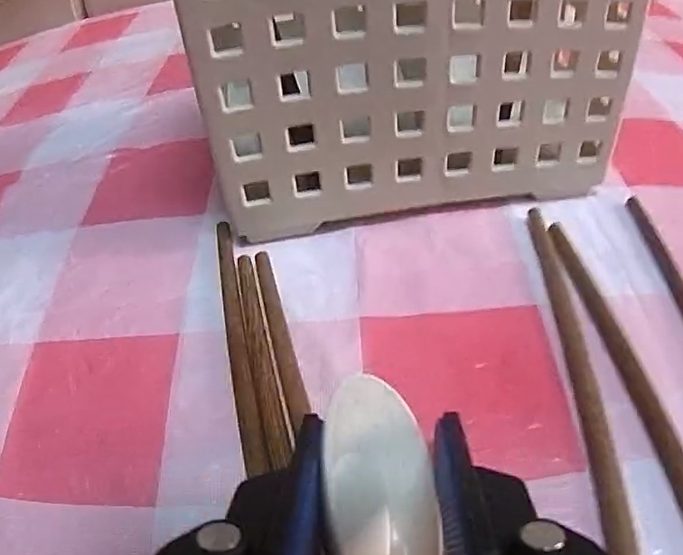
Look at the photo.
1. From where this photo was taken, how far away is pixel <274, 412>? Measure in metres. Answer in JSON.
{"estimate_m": 0.146}
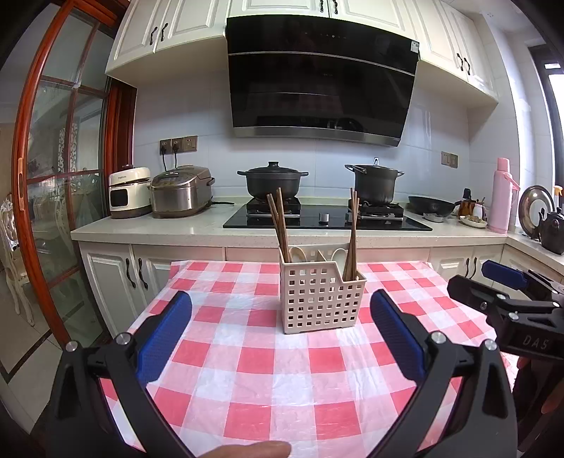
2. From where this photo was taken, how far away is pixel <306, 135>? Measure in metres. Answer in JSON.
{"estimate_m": 1.033}
